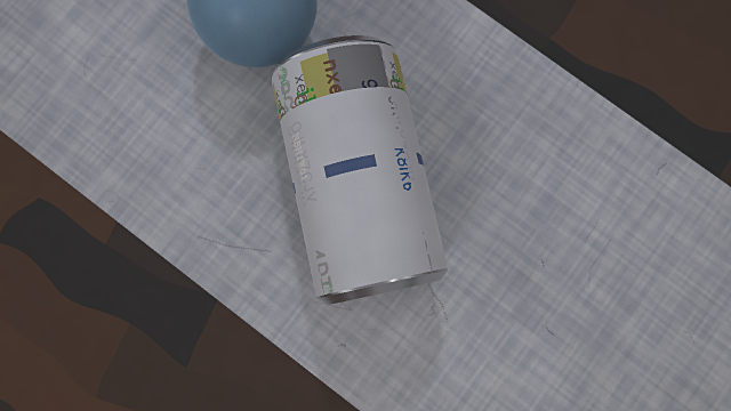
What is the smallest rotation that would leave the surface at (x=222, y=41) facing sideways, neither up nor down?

about 25 degrees

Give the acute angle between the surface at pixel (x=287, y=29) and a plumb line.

about 28 degrees

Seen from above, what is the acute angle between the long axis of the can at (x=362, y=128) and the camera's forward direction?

about 13 degrees

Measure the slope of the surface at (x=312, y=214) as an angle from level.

about 52 degrees

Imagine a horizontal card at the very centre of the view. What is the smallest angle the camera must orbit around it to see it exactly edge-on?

about 82 degrees

